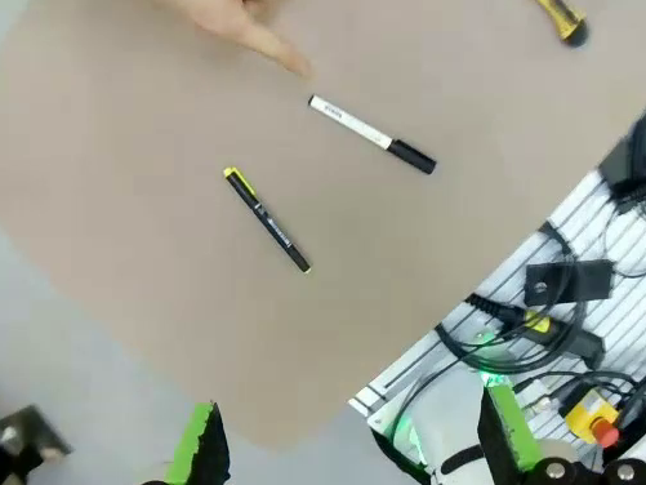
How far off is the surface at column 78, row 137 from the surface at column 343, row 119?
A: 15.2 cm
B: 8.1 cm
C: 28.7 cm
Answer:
C
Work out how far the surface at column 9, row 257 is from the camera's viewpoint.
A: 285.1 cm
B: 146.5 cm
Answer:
B
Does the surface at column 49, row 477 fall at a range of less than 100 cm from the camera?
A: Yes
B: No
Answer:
B
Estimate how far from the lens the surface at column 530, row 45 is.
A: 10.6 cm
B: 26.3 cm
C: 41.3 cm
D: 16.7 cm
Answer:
C
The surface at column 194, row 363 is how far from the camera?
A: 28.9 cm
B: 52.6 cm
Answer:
B
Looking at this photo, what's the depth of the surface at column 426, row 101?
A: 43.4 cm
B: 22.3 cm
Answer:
A
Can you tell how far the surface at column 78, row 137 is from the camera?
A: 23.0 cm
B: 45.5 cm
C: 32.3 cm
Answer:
B
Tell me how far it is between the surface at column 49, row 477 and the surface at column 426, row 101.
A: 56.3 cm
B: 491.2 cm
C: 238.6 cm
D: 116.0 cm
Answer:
C
